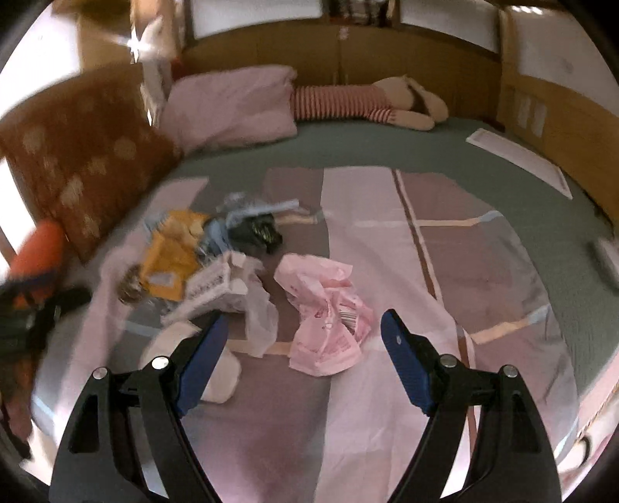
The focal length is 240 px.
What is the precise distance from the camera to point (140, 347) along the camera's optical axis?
22.5 centimetres

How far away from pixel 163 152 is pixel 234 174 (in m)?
0.26

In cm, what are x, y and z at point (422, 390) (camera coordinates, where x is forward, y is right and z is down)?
(6.4, 3.9, 4.7)

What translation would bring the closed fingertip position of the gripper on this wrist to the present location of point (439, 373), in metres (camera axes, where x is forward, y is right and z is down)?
(-0.064, 0.045, 0.006)

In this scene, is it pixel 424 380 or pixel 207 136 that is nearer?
pixel 424 380

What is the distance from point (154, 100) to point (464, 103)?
5.333 ft

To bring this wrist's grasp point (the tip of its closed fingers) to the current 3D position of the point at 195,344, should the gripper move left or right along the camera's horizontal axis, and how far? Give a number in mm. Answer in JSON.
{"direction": "left", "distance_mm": 45}

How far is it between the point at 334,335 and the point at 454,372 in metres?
0.15

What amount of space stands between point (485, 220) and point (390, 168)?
0.24 metres

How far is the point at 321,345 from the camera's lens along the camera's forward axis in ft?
0.65

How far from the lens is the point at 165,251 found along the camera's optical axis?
0.24 m

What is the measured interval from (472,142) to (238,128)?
832mm

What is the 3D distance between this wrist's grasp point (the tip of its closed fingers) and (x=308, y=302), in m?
0.11

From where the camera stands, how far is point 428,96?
736 mm

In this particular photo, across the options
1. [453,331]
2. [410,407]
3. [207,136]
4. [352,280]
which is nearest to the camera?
[410,407]

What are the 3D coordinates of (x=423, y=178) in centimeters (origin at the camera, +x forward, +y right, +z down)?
(44.5, 24.5, -15.3)

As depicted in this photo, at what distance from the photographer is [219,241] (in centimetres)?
24.6

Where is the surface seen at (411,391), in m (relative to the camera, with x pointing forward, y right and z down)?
(0.072, 0.040, 0.053)

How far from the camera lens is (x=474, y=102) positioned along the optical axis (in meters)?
0.95

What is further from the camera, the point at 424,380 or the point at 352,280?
the point at 352,280

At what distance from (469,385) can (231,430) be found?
0.673ft

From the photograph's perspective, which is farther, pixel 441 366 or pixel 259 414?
pixel 259 414

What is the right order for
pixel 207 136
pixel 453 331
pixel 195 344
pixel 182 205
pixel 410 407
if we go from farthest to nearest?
1. pixel 207 136
2. pixel 182 205
3. pixel 453 331
4. pixel 410 407
5. pixel 195 344

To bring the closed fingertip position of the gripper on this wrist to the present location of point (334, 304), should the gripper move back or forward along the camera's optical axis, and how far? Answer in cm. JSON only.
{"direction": "forward", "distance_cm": 8.1}

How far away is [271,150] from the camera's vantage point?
0.61m

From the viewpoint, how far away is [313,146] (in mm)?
611

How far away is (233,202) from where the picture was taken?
1.083ft
